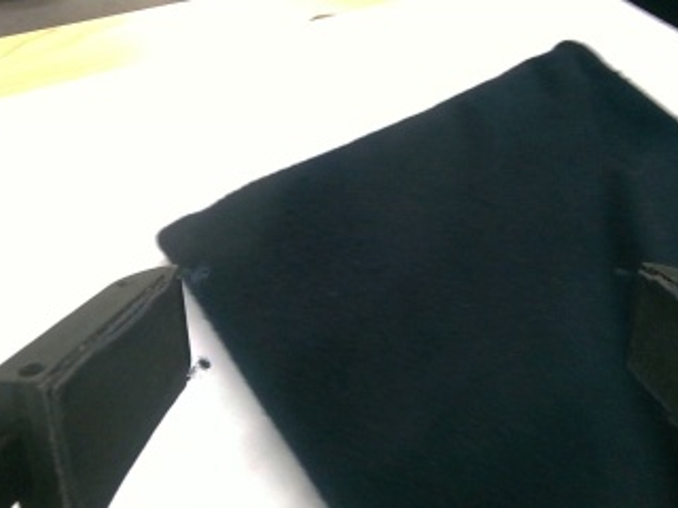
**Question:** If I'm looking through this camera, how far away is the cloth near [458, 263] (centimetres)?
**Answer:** Roughly 19.7 cm.

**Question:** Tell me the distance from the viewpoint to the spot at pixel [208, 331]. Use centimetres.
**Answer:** That's 17.6 cm.

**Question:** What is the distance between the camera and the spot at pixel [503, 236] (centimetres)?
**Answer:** It's about 20.6 cm away.

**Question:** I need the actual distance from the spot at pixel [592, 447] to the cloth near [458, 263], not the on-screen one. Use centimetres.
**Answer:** They're about 8.4 cm apart.

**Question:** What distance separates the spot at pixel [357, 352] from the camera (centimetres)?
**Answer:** 17.1 cm.

